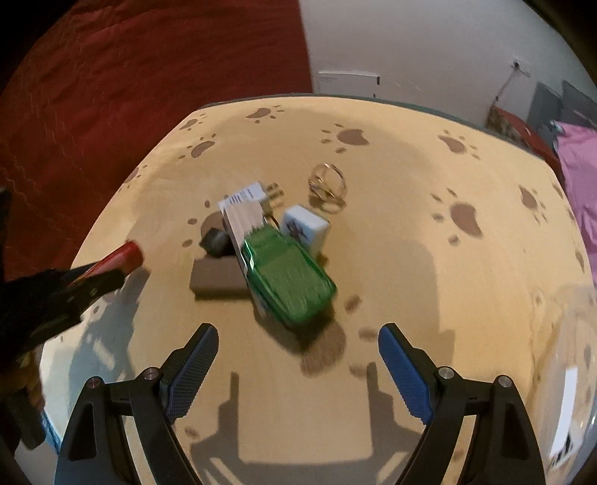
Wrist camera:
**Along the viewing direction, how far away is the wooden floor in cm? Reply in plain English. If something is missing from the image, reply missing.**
missing

**Could you estimate how far point (482, 328) is from the camera in cm? Reply in plain English.**
Approximately 13 cm.

**Please determine how far apart the green case at pixel (289, 283) and point (287, 448) are. Use cm. Reply in plain English. If something is missing from the image, reply missing.**
The distance is about 11 cm.

